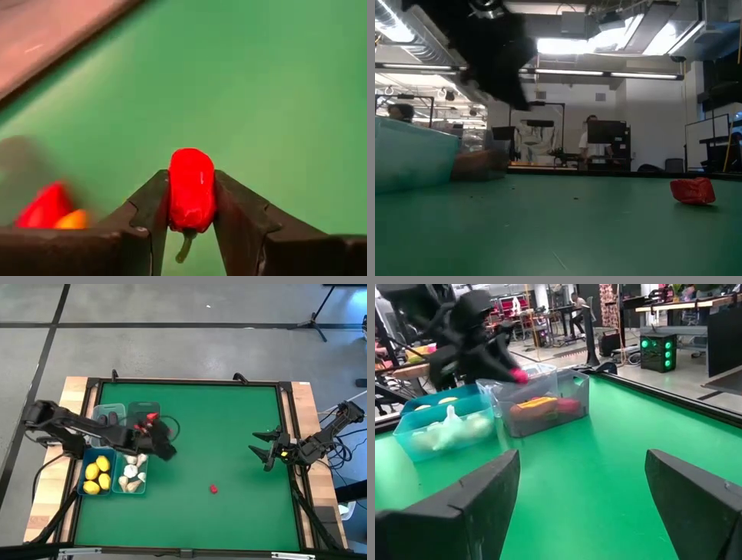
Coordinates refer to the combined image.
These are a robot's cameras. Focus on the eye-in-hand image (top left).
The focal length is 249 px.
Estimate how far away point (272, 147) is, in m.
0.247
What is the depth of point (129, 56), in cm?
35.0
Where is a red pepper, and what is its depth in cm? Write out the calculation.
Position in the image: (191, 188)
Edges: (192, 148), (192, 239)
Span in pixels = 239 − 148 = 91 px
Real span ≈ 3.6 cm
Distance = focal length × real span / span in pixels = 249 × 3.6 / 91 = 9.9 cm
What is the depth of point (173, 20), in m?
0.378
